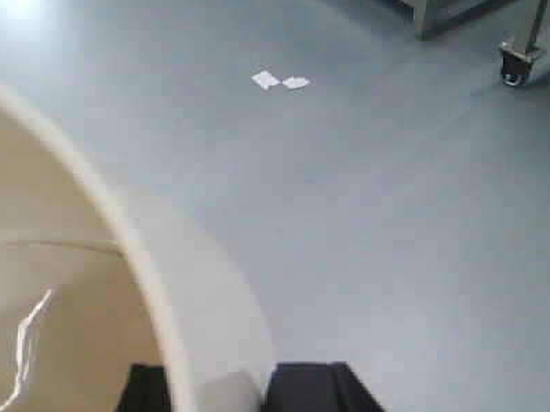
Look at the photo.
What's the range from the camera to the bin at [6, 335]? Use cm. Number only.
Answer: 20.0
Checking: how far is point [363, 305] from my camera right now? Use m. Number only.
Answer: 1.252
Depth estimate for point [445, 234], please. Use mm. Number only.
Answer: 1357
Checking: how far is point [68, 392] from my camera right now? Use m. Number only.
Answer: 0.202
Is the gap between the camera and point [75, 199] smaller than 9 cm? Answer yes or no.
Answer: no
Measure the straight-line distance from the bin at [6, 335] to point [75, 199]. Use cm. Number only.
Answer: 5.1
